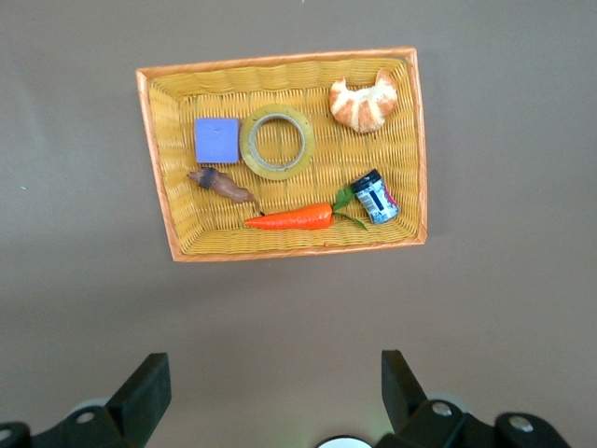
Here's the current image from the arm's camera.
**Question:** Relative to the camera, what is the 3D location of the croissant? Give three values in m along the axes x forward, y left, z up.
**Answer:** (0.522, -0.088, 0.168)

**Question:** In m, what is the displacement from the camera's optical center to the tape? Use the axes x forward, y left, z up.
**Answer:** (0.540, 0.054, 0.167)

